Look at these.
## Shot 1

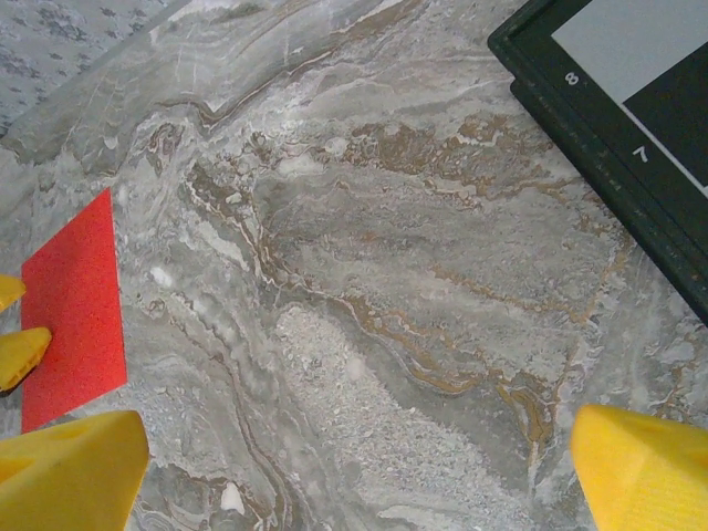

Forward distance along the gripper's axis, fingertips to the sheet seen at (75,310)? Approx. 0.296 metres
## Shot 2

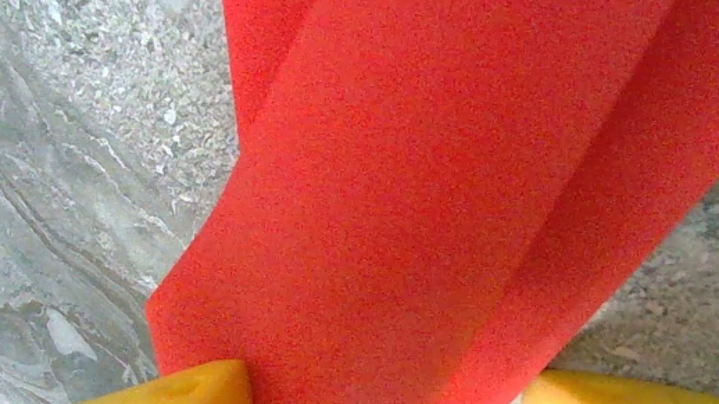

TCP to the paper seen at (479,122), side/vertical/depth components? Right: 0.009 metres / up: 0.050 metres / back: 0.008 metres
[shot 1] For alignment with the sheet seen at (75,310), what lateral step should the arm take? Left: 0.276 metres
